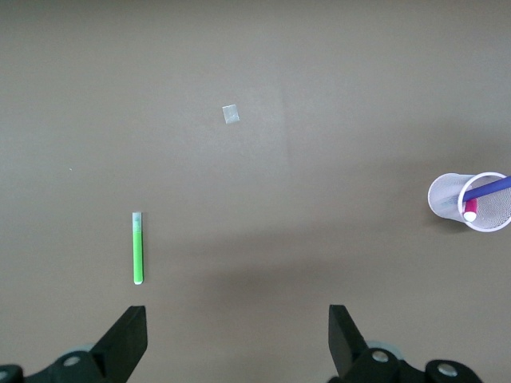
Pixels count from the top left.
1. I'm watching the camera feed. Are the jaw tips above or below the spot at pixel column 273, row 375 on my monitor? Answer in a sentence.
The jaw tips appear above the spot at pixel column 273, row 375 in the 2D image.
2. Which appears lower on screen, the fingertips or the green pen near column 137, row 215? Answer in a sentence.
In the photo, the fingertips appear lower than the green pen near column 137, row 215.
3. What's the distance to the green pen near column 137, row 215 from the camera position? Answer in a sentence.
The green pen near column 137, row 215 is at a depth of 557 millimeters.
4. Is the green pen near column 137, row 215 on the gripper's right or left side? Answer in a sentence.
Measured against the claw, the green pen near column 137, row 215 lies left.
